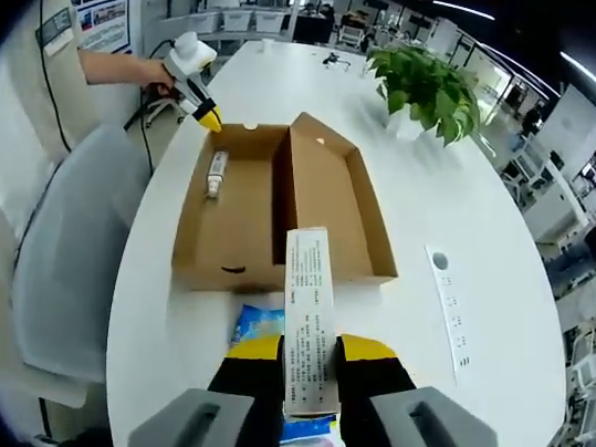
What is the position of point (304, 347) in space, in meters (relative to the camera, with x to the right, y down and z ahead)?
(0.003, 0.061, 0.102)

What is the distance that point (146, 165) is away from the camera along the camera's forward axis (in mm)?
422

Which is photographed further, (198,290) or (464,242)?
(464,242)

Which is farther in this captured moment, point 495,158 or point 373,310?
point 495,158

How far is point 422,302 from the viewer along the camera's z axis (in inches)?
13.73

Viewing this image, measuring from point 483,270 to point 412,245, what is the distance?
0.709 ft

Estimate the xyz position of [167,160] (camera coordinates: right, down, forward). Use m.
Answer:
(-0.294, -0.142, 0.453)

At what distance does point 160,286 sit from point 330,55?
143.9 cm

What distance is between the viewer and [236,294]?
0.318 metres

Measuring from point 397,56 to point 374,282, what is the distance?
558mm

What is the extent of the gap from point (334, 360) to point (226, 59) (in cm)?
267.8

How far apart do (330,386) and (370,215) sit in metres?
0.341

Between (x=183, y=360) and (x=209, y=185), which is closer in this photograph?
(x=183, y=360)

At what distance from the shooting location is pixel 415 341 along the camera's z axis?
12.08 inches

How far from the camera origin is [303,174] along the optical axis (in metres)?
0.362

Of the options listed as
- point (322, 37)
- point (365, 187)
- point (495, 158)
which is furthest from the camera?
point (495, 158)

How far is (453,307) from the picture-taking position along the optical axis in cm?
34.9

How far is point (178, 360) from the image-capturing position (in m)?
0.248

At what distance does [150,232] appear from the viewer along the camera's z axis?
0.350 metres

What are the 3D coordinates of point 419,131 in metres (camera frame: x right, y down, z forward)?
(0.382, -0.300, 0.629)

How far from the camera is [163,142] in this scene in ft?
5.389

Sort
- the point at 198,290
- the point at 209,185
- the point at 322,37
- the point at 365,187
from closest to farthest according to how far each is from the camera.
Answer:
1. the point at 198,290
2. the point at 209,185
3. the point at 365,187
4. the point at 322,37

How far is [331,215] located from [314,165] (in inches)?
4.07
